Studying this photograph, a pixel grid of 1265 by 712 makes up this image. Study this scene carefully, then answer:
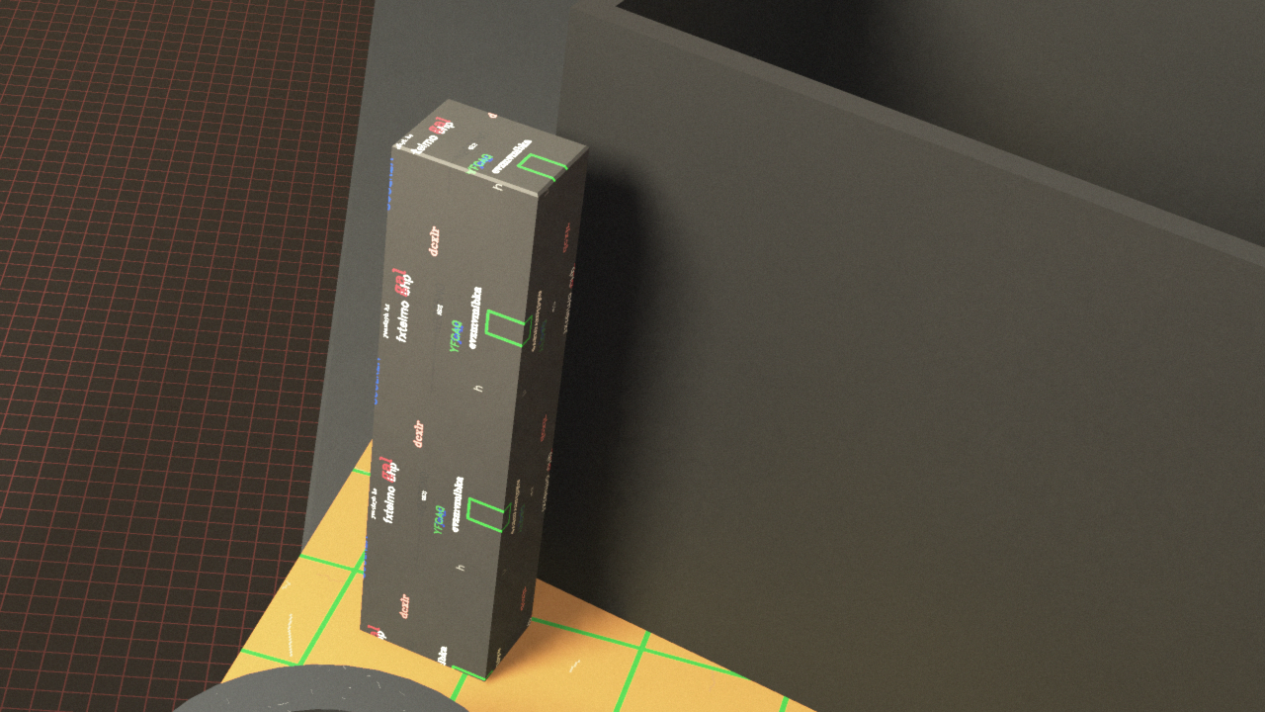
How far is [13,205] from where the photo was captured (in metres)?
2.585

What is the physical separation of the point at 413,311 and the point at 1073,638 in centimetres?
22.5

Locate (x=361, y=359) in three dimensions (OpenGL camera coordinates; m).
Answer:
(-0.106, -0.001, -0.918)

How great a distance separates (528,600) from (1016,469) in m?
0.183

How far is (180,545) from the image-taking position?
216.1 centimetres

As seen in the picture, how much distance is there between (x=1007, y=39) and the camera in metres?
0.849

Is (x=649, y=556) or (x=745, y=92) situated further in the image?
(x=649, y=556)

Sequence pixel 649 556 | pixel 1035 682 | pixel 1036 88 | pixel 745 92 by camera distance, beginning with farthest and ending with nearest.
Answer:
1. pixel 1036 88
2. pixel 649 556
3. pixel 1035 682
4. pixel 745 92

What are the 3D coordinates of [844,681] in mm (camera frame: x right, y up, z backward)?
(70, -107, -773)

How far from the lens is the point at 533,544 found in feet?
2.544

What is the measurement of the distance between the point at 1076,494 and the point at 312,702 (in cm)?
23.4

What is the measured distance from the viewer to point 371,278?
37.96 inches

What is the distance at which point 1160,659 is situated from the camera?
0.704 metres

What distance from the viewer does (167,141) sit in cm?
273.0

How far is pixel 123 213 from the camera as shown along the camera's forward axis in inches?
102.29

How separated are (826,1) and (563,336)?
209 mm

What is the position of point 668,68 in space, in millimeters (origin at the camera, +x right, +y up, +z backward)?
(11, 85, -694)

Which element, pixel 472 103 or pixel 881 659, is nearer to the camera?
pixel 881 659

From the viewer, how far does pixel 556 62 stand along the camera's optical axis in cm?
113.3

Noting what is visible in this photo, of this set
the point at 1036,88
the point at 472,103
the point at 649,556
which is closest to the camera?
the point at 649,556

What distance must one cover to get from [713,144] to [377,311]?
281 millimetres

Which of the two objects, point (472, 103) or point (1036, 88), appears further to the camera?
point (472, 103)

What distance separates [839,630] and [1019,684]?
0.204 ft
